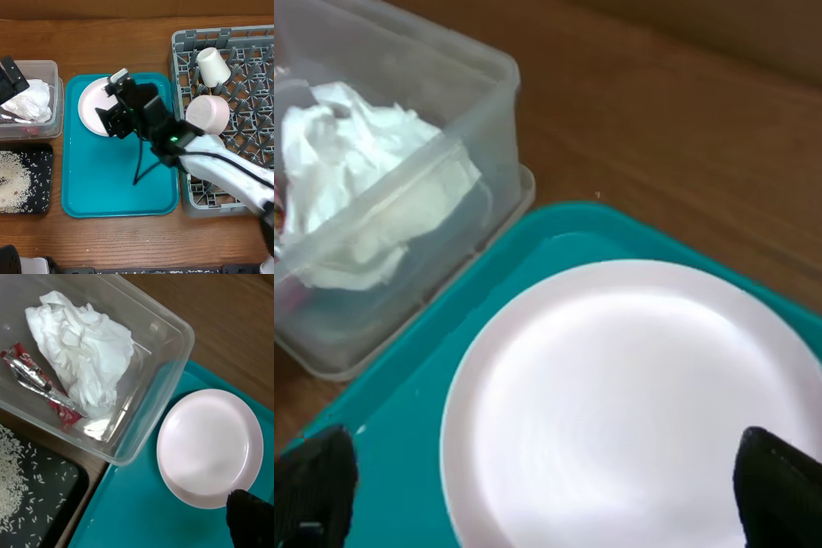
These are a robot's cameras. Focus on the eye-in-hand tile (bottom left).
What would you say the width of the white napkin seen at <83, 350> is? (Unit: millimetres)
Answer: 110
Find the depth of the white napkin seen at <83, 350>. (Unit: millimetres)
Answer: 318
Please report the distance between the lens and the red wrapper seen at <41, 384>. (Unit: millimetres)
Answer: 301
